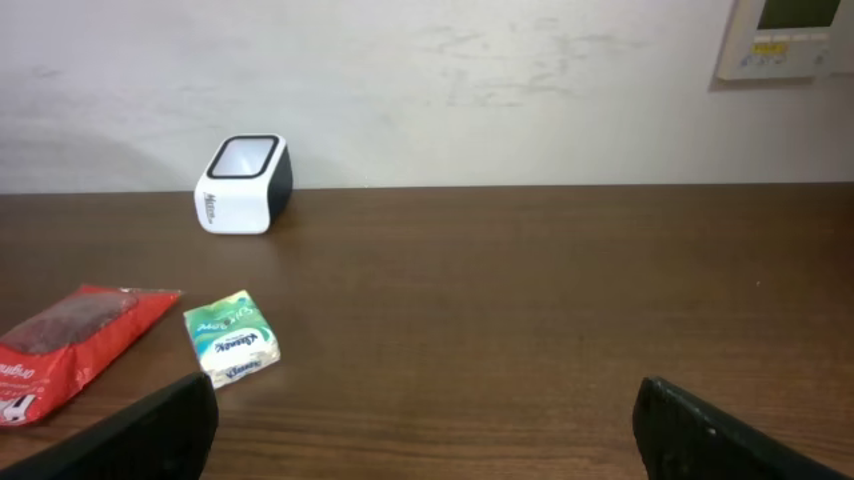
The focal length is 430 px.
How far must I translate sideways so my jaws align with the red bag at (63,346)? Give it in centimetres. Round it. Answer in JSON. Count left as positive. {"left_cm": 26}
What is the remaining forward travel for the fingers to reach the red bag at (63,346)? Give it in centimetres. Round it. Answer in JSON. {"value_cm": 18}
